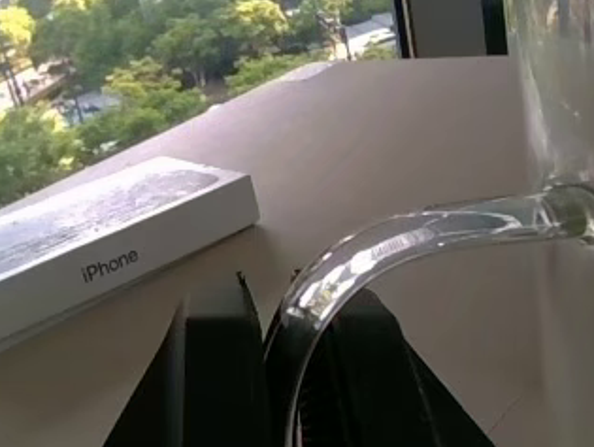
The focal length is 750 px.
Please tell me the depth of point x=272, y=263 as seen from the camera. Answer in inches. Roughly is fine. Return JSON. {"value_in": 13}
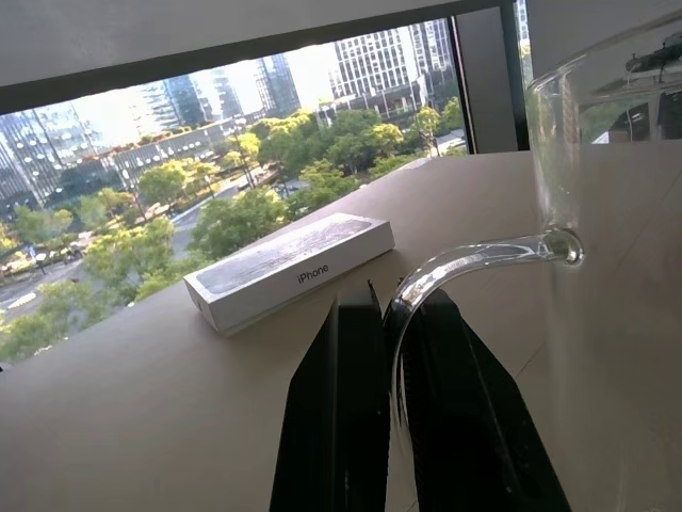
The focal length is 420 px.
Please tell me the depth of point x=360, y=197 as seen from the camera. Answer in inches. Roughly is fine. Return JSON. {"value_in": 22}
